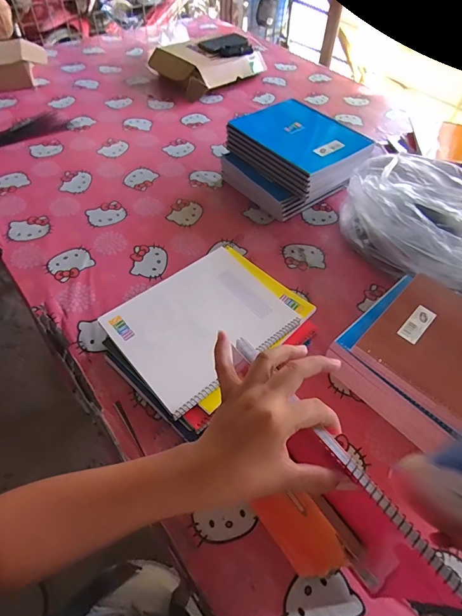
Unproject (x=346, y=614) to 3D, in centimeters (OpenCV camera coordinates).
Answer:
(12.3, 32.7, 38.5)

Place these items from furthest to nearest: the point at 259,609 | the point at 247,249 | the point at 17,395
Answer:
the point at 17,395, the point at 247,249, the point at 259,609

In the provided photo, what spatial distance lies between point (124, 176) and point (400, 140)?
710 mm

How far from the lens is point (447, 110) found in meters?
1.690

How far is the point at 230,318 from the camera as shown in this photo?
1.822ft

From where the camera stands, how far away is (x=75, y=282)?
0.650m

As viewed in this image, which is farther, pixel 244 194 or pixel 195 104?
pixel 195 104

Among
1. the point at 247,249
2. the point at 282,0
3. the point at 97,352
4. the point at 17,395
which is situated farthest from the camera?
the point at 282,0

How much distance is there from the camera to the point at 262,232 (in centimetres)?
75.8

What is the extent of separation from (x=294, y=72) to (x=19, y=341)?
5.045ft

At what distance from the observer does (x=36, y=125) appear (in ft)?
3.208

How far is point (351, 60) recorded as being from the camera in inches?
70.01

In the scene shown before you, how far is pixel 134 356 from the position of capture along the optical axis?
0.522 m

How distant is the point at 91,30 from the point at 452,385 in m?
1.916

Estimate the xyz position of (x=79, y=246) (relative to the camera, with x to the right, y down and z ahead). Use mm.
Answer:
(-297, -120, 705)

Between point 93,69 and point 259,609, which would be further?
point 93,69

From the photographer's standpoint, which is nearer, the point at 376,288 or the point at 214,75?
the point at 376,288

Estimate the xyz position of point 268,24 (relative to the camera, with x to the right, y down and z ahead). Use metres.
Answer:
(0.198, -1.509, 1.919)

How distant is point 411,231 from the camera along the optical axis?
24.22 inches

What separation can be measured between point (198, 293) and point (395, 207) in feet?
1.193

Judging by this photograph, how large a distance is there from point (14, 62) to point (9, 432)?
4.447 ft

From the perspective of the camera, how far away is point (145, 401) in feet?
1.714

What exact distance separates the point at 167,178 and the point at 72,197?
22.2 centimetres
